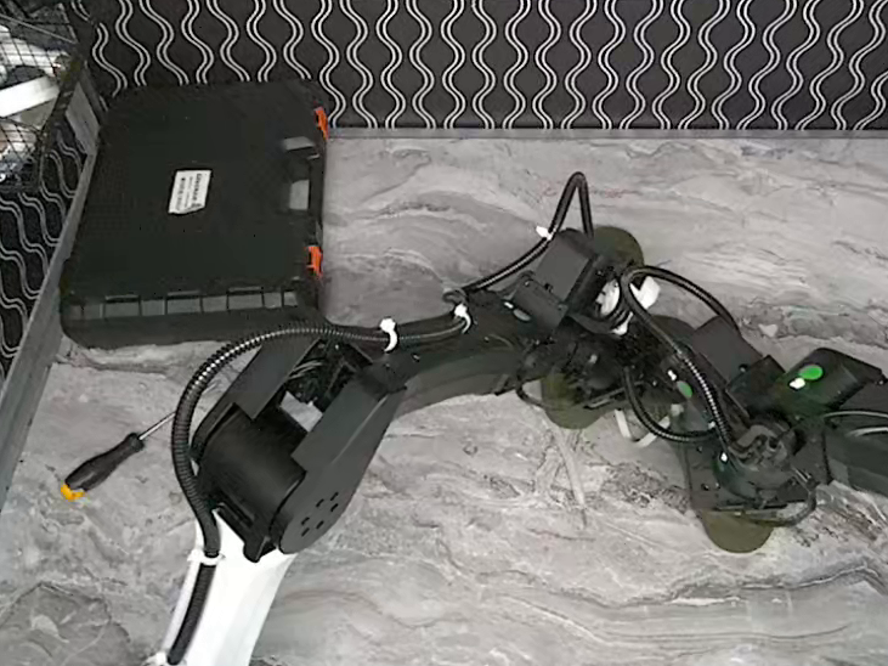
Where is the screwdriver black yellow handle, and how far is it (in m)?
(74, 489), 0.905 m
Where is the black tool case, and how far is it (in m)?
(204, 212), 1.059 m
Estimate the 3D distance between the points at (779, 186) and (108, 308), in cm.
82.7
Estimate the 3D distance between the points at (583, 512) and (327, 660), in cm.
27.8
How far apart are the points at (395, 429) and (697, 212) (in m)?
0.473
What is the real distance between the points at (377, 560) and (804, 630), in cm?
40.5
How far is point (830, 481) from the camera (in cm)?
59.3
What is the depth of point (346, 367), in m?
0.586
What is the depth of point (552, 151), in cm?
122.0
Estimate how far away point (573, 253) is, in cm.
78.0
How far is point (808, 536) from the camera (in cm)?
89.3
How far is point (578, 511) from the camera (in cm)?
90.6
